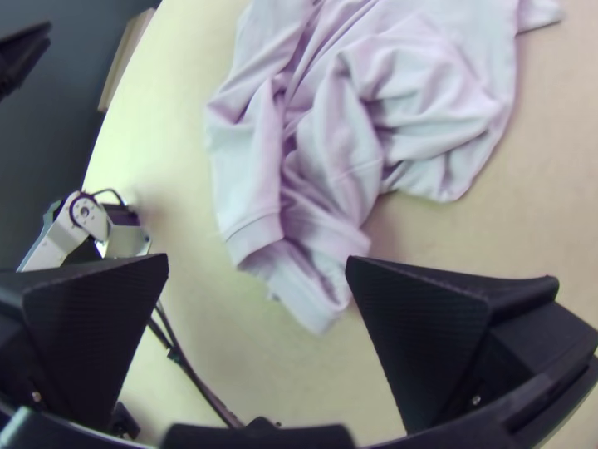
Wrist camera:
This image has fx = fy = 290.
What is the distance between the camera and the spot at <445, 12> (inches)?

7 in

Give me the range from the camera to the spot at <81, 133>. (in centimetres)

103 cm

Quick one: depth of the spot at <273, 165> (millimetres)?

233 mm

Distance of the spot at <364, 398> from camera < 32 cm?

yes

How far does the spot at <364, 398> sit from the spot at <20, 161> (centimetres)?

151 cm

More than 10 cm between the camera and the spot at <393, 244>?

yes

